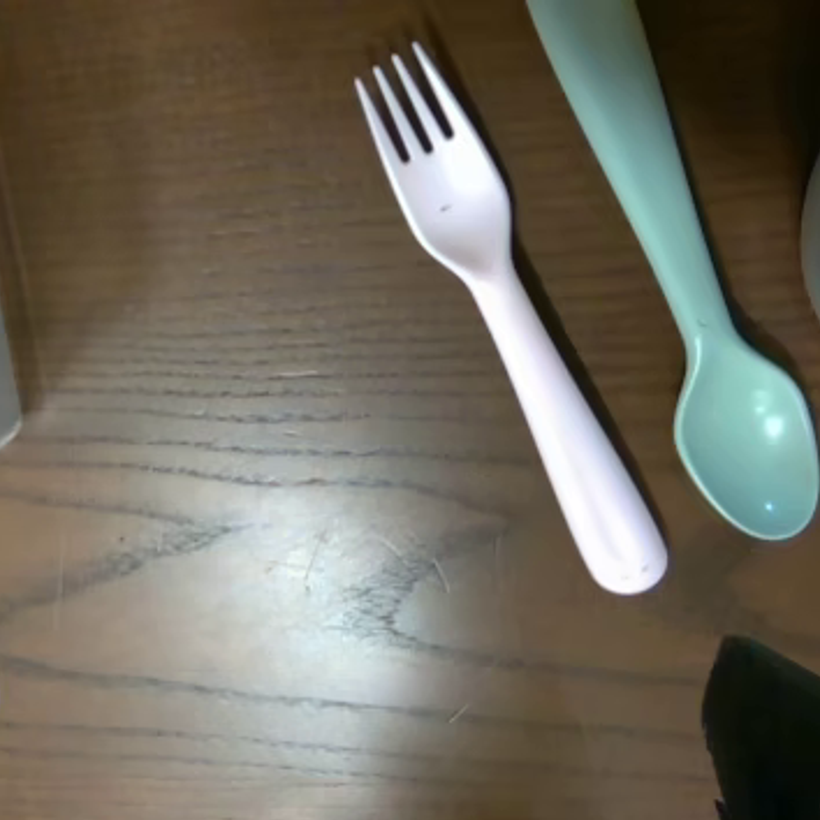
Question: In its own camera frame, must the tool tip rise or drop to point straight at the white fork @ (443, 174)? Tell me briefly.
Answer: Up, in its own frame.

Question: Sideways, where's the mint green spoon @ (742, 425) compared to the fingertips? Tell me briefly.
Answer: Maybe 4.2 in right.

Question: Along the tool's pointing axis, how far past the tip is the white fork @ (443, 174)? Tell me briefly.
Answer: Roughly 4.9 in.

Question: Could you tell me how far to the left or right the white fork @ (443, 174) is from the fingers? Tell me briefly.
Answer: Estimate: 1.0 in right.

